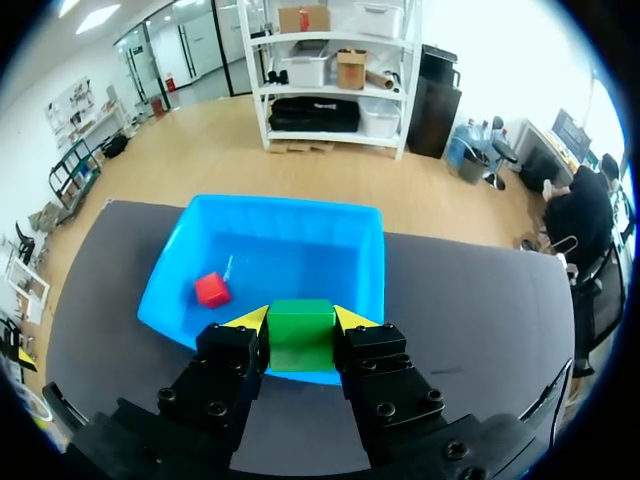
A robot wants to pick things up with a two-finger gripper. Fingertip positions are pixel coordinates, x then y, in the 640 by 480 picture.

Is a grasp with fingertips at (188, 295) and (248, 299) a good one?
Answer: No

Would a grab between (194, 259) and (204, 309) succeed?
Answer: No

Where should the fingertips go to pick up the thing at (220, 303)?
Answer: [[205, 314], [226, 274]]

